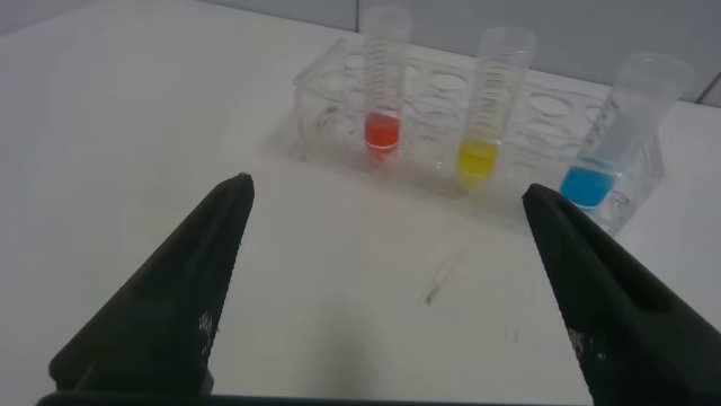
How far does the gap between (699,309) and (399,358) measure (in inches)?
7.68

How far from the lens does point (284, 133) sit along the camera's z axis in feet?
1.113

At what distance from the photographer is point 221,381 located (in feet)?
0.636

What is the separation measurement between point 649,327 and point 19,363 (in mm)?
280

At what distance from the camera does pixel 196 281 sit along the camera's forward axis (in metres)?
0.082

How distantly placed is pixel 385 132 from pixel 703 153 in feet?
0.999

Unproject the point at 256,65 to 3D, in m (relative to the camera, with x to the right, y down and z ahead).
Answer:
(-0.118, -0.164, 0.424)

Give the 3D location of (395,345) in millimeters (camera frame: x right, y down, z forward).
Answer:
(22, 79, 209)

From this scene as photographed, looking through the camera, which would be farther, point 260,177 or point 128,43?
point 128,43

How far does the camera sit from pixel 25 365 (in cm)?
19.7

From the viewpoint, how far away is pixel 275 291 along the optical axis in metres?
0.231

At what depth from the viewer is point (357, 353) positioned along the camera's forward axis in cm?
20.5

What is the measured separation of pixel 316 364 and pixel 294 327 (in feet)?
0.083

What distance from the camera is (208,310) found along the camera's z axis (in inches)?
3.41

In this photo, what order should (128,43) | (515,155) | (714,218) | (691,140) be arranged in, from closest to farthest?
(515,155), (714,218), (691,140), (128,43)

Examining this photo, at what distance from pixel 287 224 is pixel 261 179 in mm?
53

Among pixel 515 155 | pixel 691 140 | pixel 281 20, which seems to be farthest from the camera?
pixel 281 20

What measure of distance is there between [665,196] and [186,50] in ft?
1.703

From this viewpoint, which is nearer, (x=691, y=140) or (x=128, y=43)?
(x=691, y=140)

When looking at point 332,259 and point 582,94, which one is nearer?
point 332,259

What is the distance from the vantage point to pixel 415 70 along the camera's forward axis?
1.381 ft

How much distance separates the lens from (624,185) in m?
0.304

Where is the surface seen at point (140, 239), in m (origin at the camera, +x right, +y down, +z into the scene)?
(-0.152, 0.023, 0.254)
